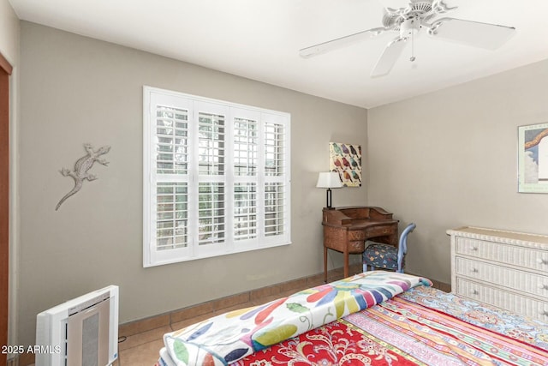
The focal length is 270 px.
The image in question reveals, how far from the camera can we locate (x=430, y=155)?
3494 millimetres

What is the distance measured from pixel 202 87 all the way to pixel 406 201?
9.81 ft

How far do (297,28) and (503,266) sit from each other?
9.08ft

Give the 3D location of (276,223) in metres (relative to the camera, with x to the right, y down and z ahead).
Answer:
(0.03, 0.48, 3.26)

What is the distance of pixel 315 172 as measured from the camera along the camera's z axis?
362cm

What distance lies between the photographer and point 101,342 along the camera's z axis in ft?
6.15

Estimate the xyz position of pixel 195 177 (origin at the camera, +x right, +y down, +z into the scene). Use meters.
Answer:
(-0.76, -0.05, 2.65)

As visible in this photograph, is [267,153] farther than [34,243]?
Yes

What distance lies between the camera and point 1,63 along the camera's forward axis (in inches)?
65.3

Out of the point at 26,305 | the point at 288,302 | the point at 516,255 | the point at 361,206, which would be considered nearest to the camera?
the point at 288,302

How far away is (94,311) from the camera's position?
1830 mm

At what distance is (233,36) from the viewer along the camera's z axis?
2.17 metres

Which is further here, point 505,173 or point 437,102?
point 437,102

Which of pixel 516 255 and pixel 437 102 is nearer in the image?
pixel 516 255

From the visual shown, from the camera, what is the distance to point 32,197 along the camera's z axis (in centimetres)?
198

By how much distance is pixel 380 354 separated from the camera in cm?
107

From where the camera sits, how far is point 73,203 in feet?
6.95

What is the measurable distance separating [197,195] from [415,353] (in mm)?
2127

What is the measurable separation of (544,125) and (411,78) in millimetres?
1297

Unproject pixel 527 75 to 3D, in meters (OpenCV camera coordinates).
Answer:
(2.53, -1.07, 2.71)

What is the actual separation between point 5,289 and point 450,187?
4233 millimetres

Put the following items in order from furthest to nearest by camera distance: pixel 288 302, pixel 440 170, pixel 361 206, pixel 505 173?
pixel 361 206 > pixel 440 170 > pixel 505 173 > pixel 288 302

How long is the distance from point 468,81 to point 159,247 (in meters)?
3.77
